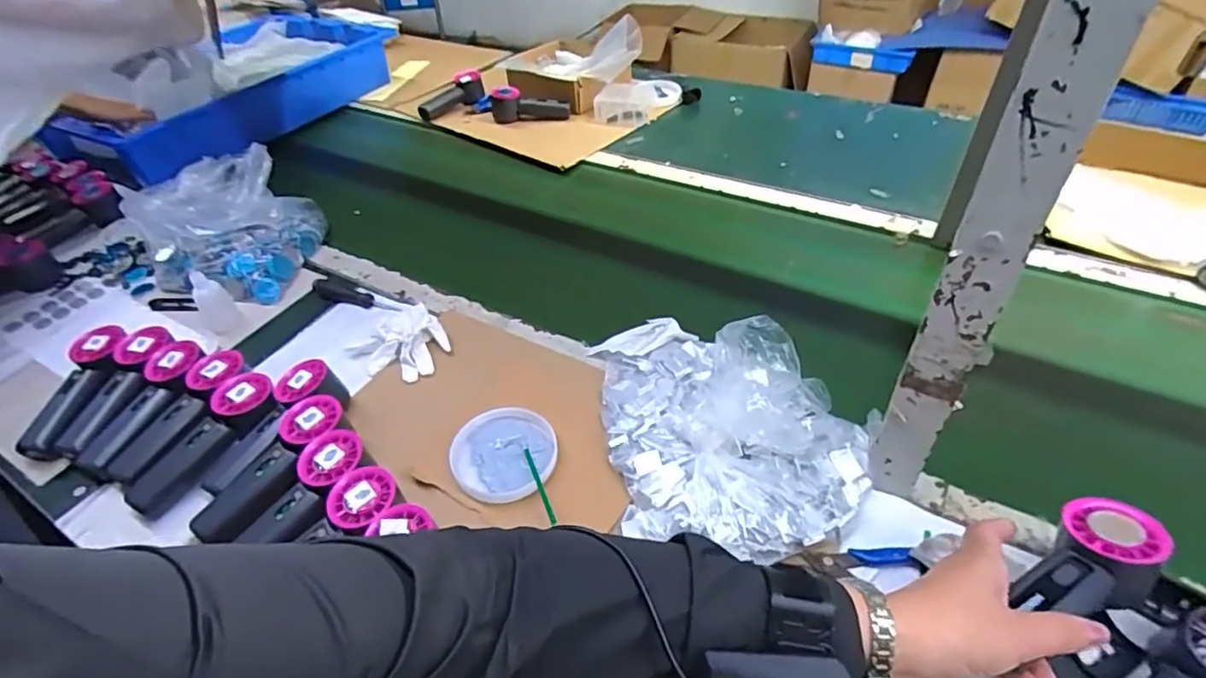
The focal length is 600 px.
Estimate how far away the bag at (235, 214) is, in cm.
85.9
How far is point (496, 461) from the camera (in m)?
0.570
